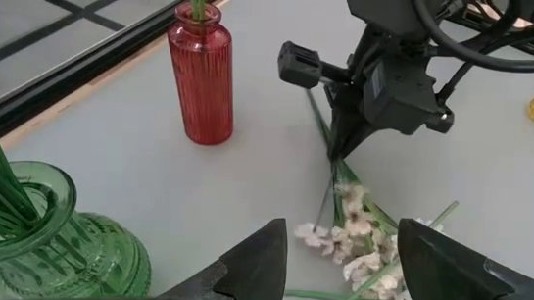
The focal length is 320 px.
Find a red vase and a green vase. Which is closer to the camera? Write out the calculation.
Red vase: pixel (201, 73), depth ≈ 26.7 cm
Green vase: pixel (56, 244), depth ≈ 14.8 cm
Depths: 14.8 < 26.7
Closer: green vase
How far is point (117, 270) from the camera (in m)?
0.191
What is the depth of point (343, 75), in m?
0.304
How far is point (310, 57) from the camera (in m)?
0.292
